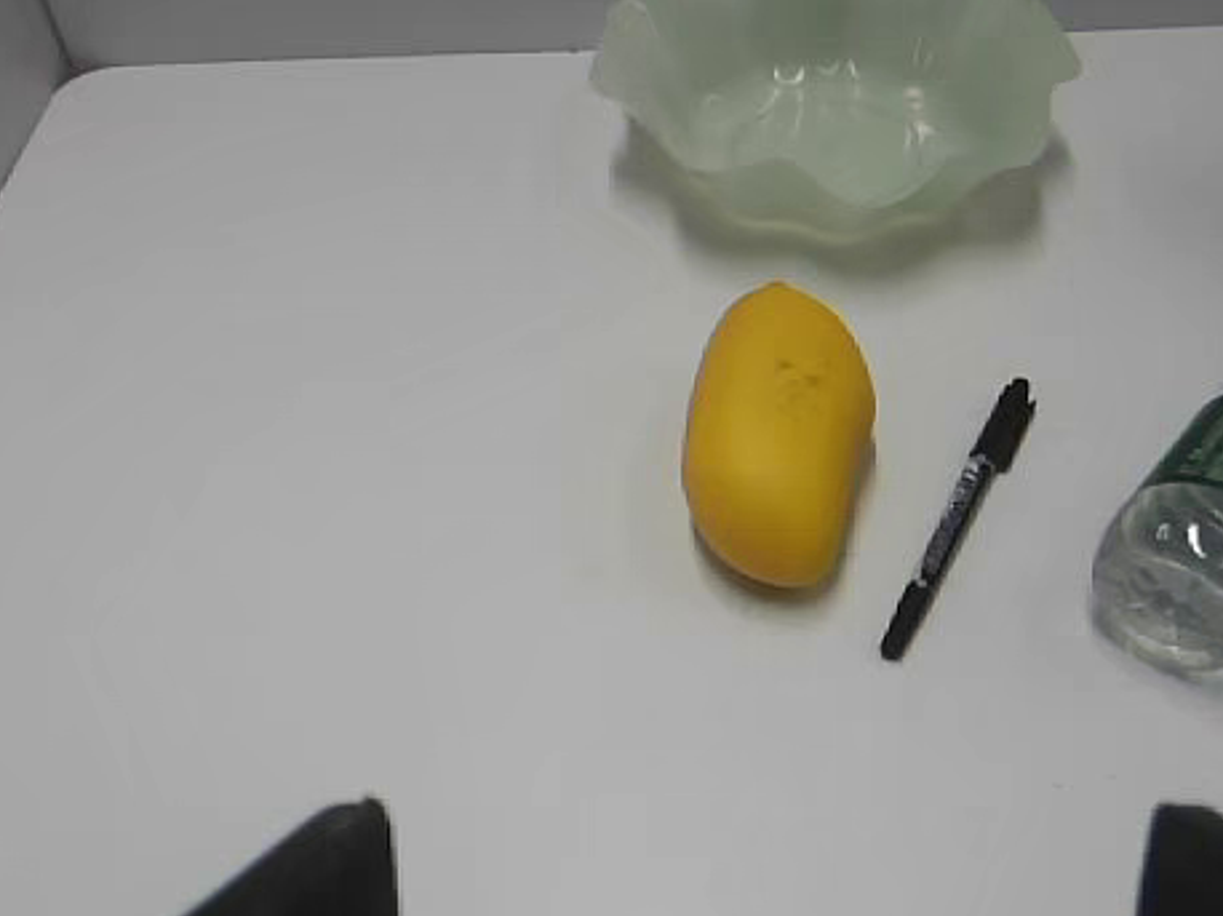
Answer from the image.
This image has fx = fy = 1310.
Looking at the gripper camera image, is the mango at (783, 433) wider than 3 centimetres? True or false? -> true
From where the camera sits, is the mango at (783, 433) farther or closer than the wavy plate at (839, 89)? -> closer
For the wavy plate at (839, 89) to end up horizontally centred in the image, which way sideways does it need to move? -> left
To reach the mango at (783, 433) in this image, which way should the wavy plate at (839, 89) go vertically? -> down
